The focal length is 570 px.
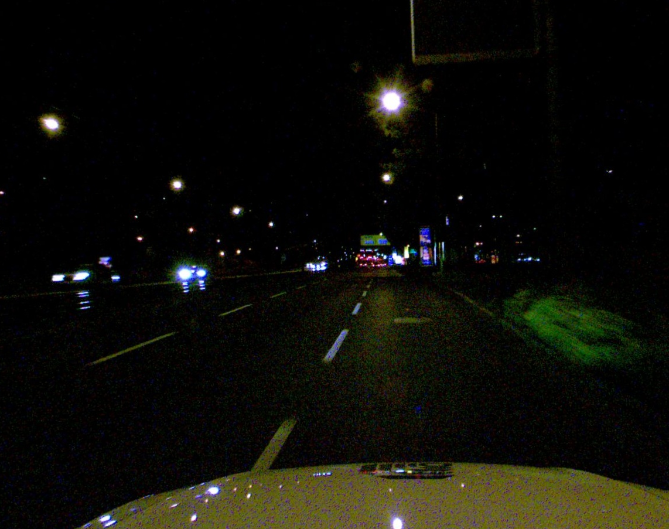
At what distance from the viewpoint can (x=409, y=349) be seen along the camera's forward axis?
872 centimetres

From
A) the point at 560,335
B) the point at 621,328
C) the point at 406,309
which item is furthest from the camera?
the point at 406,309

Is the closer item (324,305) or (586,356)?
(586,356)

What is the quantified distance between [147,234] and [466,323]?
7520 cm

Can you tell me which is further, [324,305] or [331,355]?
[324,305]

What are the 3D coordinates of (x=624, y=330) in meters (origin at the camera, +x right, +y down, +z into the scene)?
(3.66, 0.83, 6.85)

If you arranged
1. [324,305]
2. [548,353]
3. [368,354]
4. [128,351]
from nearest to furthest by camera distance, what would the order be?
[548,353] → [368,354] → [128,351] → [324,305]

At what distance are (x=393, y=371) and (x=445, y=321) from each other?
4.92 m

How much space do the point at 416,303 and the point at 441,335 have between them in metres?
6.19

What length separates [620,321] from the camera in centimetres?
674

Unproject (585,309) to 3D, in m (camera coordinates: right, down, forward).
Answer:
(3.59, 0.64, 7.82)

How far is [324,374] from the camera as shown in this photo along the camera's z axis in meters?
7.13

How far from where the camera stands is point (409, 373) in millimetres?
6945

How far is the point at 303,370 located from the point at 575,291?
5.32 meters

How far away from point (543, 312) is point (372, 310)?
6415 millimetres

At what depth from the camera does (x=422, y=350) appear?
27.8ft

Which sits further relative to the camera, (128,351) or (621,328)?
(128,351)

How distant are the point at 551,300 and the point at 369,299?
9811 millimetres

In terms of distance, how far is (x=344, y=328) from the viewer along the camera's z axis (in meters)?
11.2

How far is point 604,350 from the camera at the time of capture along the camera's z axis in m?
5.76

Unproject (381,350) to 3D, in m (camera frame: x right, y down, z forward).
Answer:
(0.74, 1.30, 8.77)

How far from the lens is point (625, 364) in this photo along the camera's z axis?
218 inches

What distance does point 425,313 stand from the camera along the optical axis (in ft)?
44.0
